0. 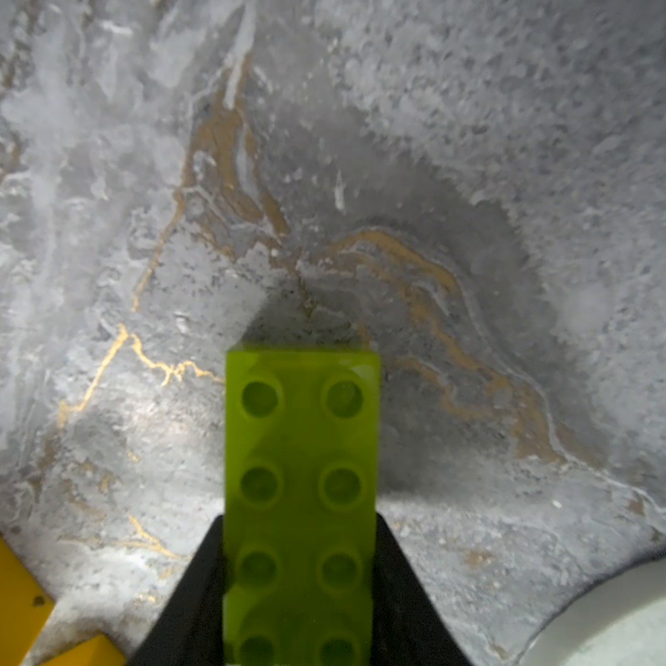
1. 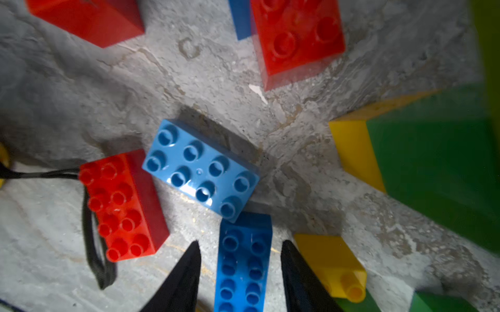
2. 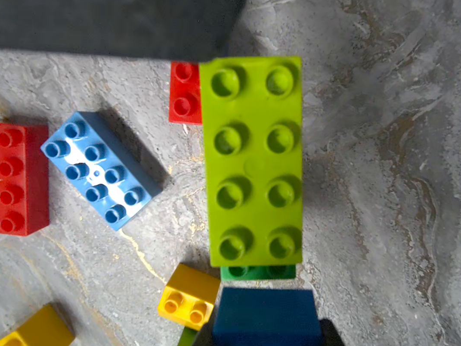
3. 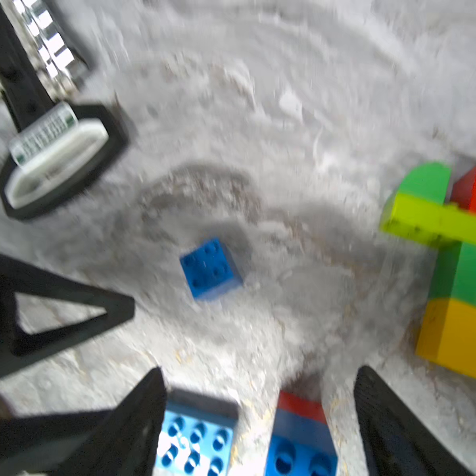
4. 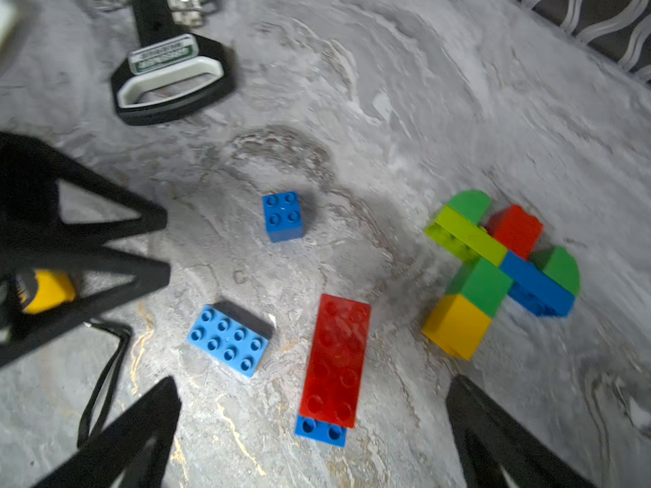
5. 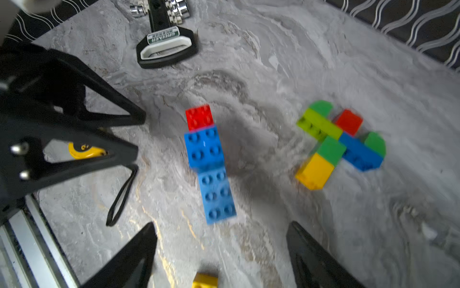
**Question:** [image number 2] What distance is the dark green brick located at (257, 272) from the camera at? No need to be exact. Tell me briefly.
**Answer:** It's about 11 centimeters away.

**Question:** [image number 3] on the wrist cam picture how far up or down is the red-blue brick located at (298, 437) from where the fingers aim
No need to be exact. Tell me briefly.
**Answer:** Go 5 centimeters down.

